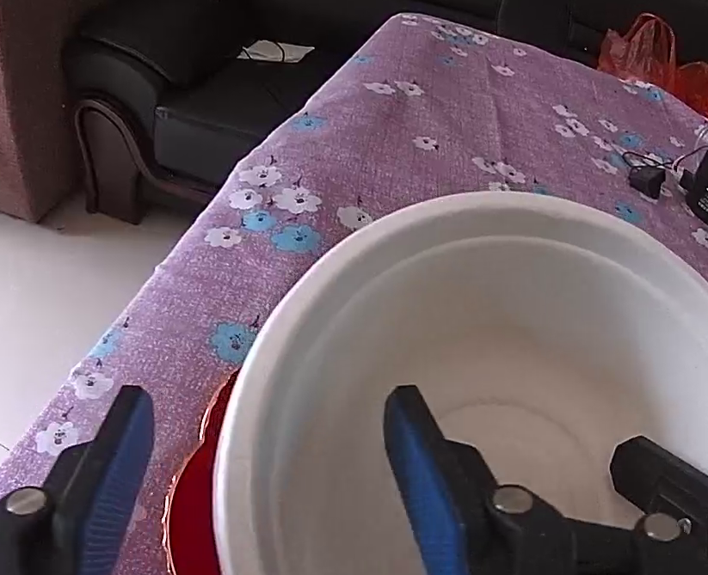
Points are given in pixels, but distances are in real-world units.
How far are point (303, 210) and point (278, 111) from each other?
89.7 centimetres

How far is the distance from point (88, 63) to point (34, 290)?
1.910ft

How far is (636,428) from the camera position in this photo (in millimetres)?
153

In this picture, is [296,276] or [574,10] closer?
[296,276]

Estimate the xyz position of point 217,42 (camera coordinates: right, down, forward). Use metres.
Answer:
(-0.331, -0.620, 1.201)

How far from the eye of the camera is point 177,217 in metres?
1.39

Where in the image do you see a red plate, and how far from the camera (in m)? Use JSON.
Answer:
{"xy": [202, 547], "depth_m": 0.140}

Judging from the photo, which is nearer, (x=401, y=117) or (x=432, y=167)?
(x=432, y=167)

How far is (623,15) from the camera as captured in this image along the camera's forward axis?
1176 mm

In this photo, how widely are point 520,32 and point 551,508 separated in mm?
1422

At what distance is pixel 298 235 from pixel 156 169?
1049 mm

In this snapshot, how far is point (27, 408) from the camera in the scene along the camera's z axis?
0.94 m

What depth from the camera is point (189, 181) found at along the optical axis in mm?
1208

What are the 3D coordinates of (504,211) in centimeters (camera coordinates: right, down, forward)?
(4.4, -2.2, 14.9)

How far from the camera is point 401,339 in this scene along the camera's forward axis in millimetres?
147

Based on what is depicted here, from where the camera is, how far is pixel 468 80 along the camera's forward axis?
0.50 metres

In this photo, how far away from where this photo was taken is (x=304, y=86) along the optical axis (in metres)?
1.21

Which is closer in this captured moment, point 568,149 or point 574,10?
point 568,149
